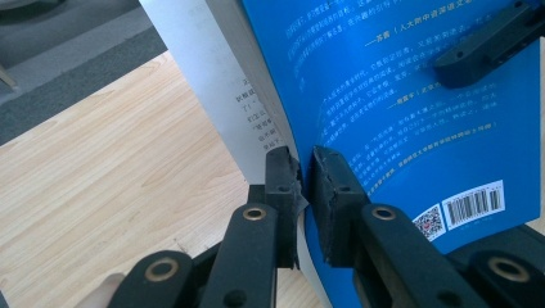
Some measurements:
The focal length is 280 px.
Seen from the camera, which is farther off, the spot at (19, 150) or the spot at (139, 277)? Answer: The spot at (19, 150).
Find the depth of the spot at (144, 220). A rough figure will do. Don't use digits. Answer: Thirty-two centimetres.
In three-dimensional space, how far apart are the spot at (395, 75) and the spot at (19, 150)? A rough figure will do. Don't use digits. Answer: Forty-five centimetres.
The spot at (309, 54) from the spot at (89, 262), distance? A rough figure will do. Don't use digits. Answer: Thirty-two centimetres.
